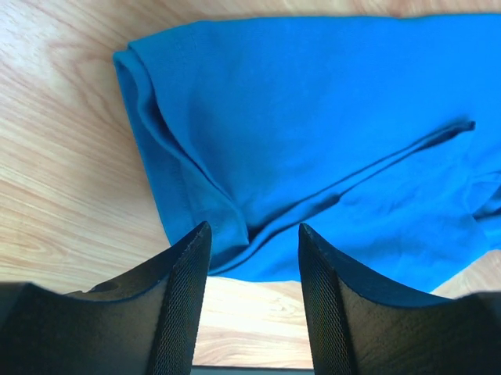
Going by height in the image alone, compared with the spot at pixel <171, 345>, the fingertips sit higher.
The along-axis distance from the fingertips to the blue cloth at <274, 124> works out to 1.4 inches.
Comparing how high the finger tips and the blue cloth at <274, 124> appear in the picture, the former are lower.
